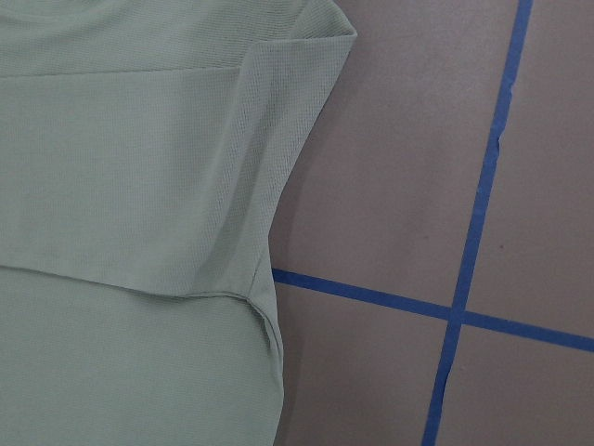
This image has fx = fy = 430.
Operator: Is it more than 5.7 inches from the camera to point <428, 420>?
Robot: Yes
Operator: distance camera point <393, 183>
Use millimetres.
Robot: 324 millimetres
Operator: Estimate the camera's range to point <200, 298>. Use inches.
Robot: 13.0 inches
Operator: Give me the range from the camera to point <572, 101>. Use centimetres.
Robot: 31.5 centimetres
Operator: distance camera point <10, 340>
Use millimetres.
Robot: 334 millimetres
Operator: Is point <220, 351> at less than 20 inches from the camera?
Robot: Yes
